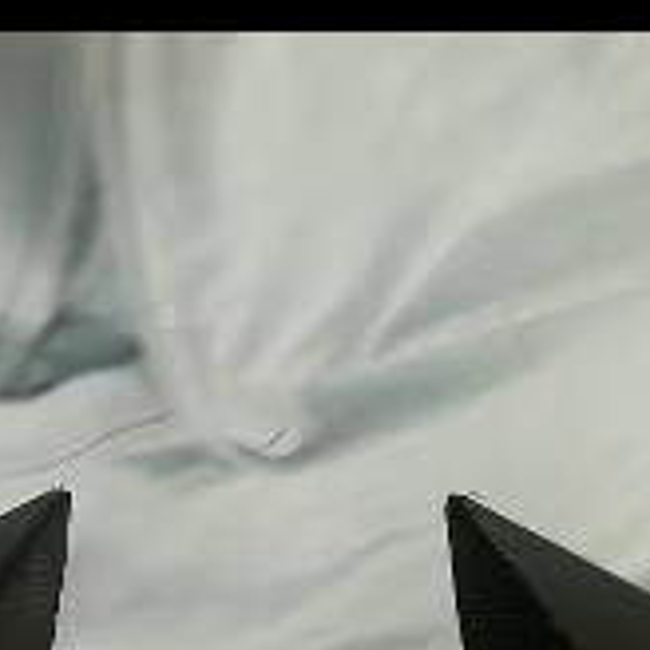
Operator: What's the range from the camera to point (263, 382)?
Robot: 238 millimetres
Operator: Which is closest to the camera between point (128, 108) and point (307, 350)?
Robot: Point (128, 108)
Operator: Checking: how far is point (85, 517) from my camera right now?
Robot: 233 millimetres
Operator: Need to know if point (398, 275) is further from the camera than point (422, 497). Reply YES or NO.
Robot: NO
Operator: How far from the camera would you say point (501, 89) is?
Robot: 223 millimetres
